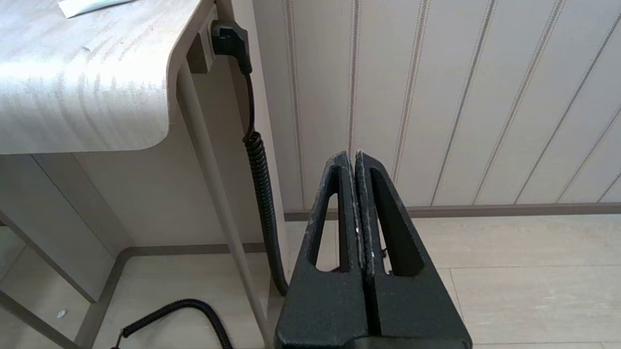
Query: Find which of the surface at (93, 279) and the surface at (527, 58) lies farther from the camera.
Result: The surface at (93, 279).
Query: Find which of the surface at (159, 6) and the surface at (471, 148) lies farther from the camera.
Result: The surface at (471, 148).
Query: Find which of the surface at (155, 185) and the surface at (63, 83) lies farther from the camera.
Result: The surface at (155, 185).
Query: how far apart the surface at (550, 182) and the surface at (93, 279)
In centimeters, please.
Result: 133.0 centimetres.
